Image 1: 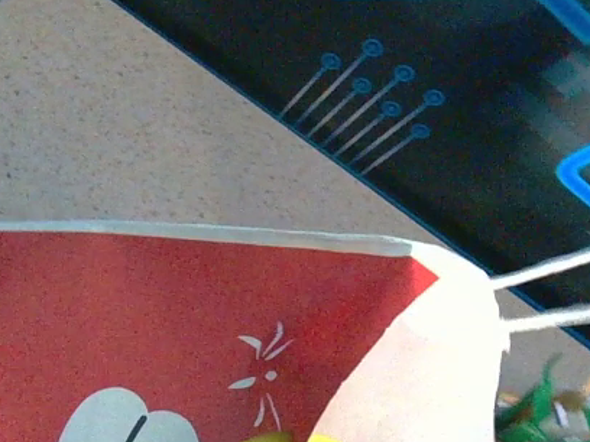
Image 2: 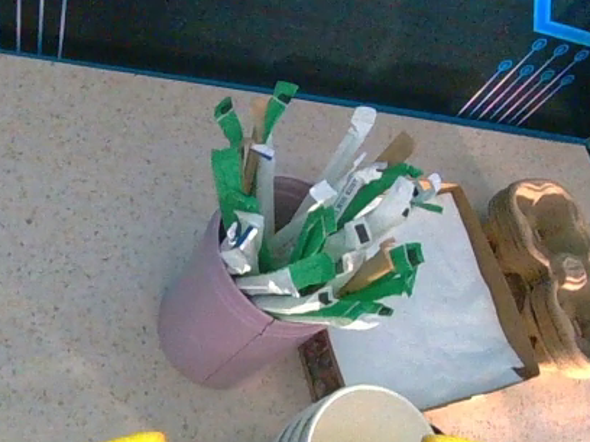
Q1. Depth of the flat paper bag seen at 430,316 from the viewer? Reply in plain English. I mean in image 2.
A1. Along the camera's viewing axis, the flat paper bag seen at 430,316 is 532mm out.

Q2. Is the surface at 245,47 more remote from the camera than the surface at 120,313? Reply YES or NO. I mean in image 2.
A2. YES.

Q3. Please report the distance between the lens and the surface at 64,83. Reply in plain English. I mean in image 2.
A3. The surface at 64,83 is at a depth of 530mm.

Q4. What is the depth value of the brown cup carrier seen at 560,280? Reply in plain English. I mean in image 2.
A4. The brown cup carrier seen at 560,280 is at a depth of 575mm.

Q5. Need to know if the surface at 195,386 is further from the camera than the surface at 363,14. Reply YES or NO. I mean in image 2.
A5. NO.

